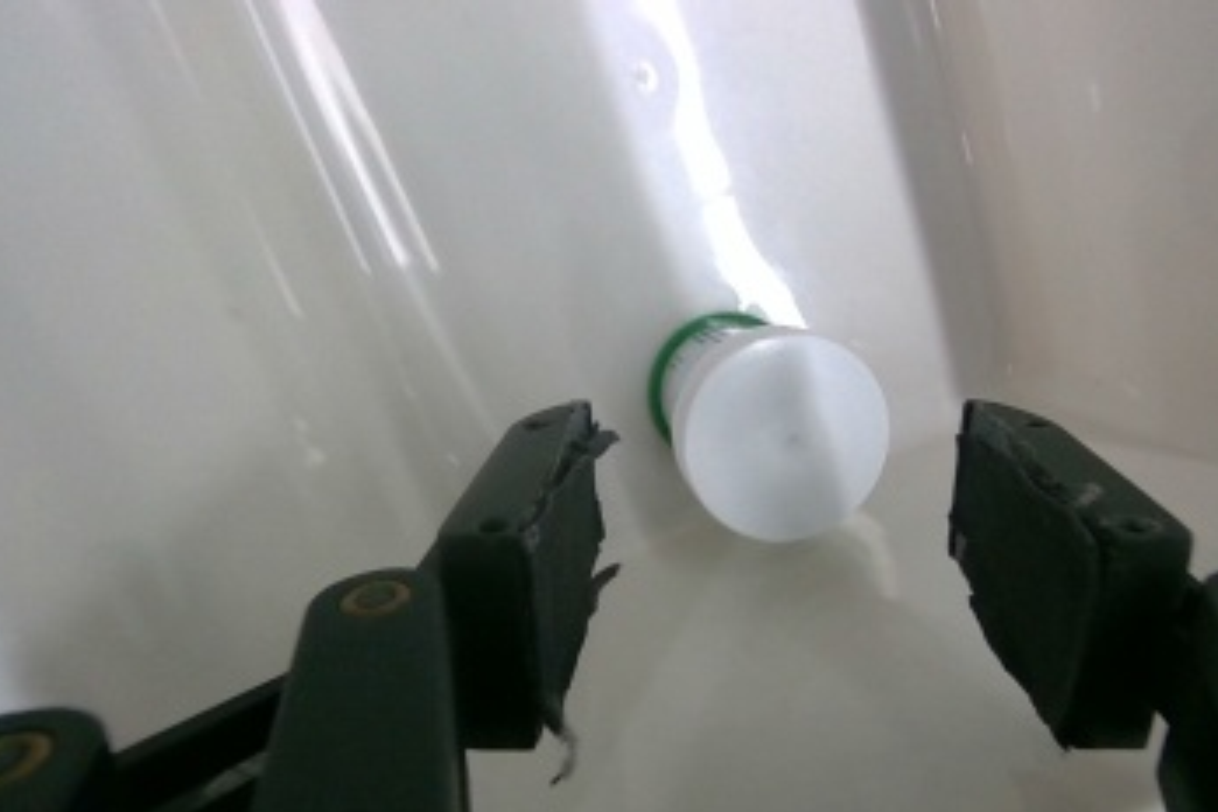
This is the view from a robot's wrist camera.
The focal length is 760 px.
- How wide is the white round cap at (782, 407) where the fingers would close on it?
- Around 0.041 m, I'd say.
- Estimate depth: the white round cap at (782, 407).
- It's 0.141 m away.
